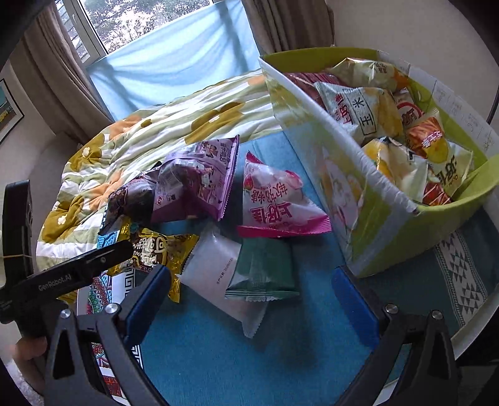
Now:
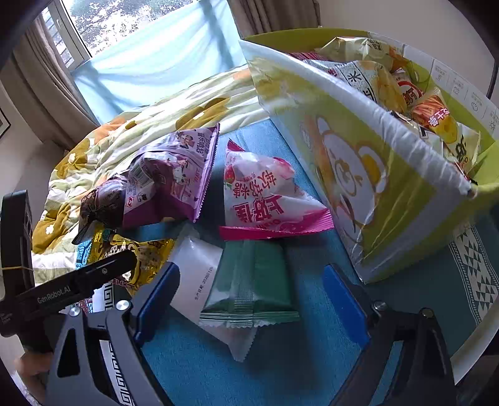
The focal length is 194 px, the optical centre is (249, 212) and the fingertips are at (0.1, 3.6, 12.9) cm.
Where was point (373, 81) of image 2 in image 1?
[374, 107]
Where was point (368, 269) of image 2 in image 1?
[357, 265]
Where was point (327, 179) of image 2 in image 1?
[327, 192]
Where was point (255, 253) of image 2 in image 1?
[267, 248]
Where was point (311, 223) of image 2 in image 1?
[314, 226]
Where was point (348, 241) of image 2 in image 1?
[342, 242]
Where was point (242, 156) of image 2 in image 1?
[260, 168]
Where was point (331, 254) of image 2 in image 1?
[329, 251]
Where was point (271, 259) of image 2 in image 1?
[280, 253]
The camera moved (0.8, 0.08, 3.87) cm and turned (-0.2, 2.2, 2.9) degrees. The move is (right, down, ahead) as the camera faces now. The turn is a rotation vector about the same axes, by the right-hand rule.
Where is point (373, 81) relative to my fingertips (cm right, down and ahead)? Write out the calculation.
Same point in image 1: (374, 107)
Lens distortion: too large to triangulate
Depth by eye: about 11.9 cm
Right of the camera: about 11.6 cm
Down from the camera: about -12.2 cm
From the fingertips = (right, down, depth) - fingertips = (11.6, -12.2, 11.9) - (0.1, 3.6, 12.9) = (11.5, -15.8, -1.0) cm
Is that point where the fingertips would close? no
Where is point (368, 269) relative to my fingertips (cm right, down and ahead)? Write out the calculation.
Same point in image 1: (357, 265)
Lens distortion: too large to triangulate
Depth by eye: about 11.2 cm
Right of the camera: about 8.4 cm
Down from the camera: about 4.0 cm
From the fingertips = (right, down, depth) - fingertips = (8.4, 4.0, 11.2) - (0.1, 3.6, 12.9) = (8.3, 0.4, -1.7) cm
Is that point where the fingertips would close? no
